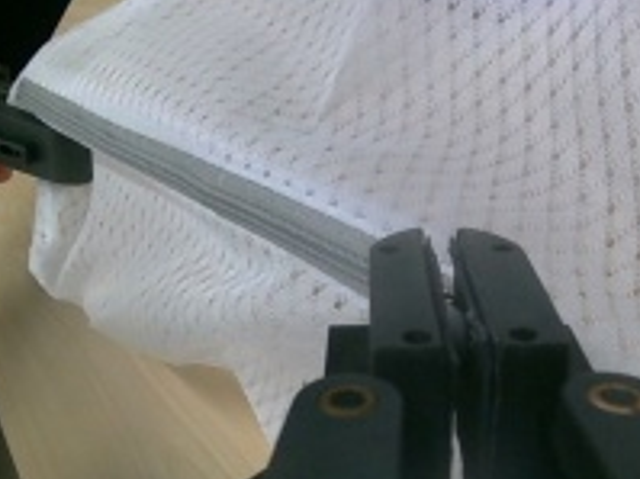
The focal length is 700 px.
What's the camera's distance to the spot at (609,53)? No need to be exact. 170 millimetres
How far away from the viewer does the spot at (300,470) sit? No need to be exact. 61 millimetres
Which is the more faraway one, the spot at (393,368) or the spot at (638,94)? The spot at (638,94)
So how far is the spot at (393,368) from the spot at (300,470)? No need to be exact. 21 millimetres
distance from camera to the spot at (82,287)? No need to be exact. 236 millimetres
